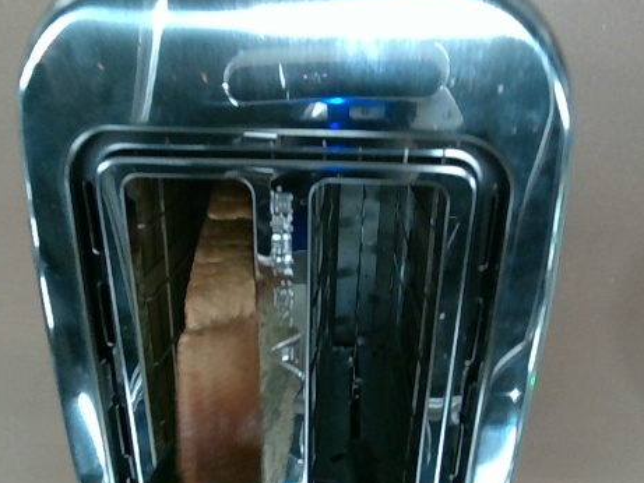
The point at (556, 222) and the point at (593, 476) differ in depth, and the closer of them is the point at (556, 222).
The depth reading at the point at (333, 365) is 23.8 cm.
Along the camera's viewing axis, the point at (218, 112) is 13.7 cm out.
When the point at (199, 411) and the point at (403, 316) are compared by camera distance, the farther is the point at (403, 316).
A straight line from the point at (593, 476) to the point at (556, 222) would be 33.5 cm long.
